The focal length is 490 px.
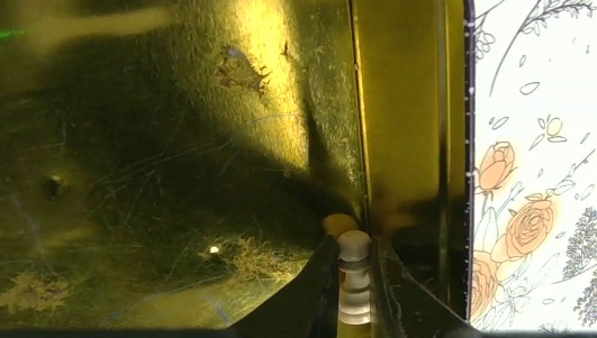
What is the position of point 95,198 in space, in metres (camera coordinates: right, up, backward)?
(-0.051, -0.008, -0.129)

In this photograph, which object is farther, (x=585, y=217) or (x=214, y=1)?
(x=585, y=217)

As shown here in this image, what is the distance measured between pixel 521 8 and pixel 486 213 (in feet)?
0.246

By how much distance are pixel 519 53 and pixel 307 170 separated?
0.083 metres

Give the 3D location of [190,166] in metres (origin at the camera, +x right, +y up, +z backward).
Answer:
(-0.028, 0.000, -0.134)

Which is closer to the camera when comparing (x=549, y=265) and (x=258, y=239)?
(x=258, y=239)

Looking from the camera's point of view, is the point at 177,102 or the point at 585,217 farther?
the point at 585,217

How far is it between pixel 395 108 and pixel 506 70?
1.86 inches

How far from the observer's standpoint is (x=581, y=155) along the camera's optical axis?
7.40 inches

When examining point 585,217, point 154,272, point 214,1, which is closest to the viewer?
point 214,1

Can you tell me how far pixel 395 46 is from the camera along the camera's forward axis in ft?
0.445

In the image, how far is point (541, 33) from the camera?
158mm

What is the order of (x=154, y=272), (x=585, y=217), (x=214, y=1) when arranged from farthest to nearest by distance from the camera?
(x=585, y=217) > (x=154, y=272) > (x=214, y=1)

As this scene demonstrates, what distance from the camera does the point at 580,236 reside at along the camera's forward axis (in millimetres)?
208

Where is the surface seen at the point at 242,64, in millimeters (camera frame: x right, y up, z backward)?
(-14, 27, -128)

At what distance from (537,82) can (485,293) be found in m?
0.090

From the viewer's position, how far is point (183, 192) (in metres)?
0.136

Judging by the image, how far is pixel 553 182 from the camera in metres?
0.188

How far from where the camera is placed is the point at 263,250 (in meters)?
0.149

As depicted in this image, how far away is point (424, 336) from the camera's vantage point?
73mm

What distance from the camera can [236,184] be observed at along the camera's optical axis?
0.456ft

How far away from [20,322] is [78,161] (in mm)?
48
